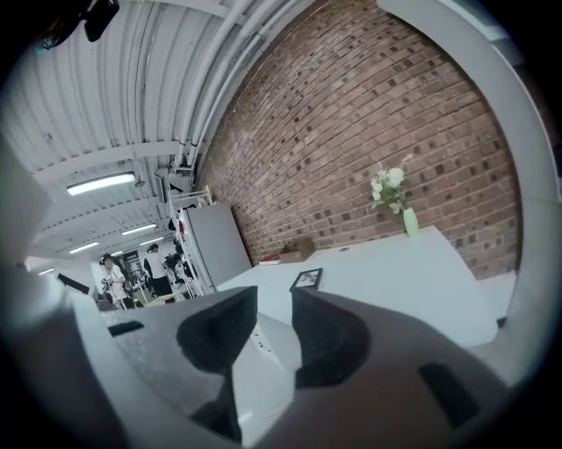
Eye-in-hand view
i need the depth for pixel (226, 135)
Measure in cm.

~132.2 cm

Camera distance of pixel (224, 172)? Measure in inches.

~60.8 in

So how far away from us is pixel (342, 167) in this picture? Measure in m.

~0.647 m

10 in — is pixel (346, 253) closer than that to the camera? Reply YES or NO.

NO

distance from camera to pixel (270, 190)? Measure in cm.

~107.1 cm

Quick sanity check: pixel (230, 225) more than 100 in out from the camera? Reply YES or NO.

NO

